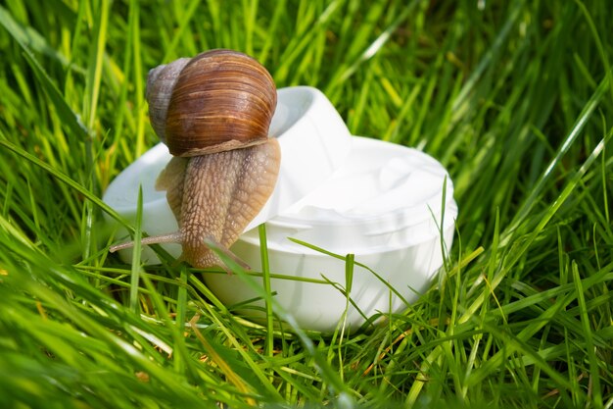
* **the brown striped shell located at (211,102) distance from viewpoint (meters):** 0.300
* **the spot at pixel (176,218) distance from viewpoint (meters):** 0.311
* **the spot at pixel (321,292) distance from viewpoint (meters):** 0.304
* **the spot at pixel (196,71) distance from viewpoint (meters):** 0.305
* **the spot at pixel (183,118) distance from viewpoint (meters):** 0.303
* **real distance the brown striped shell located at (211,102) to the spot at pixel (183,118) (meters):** 0.010
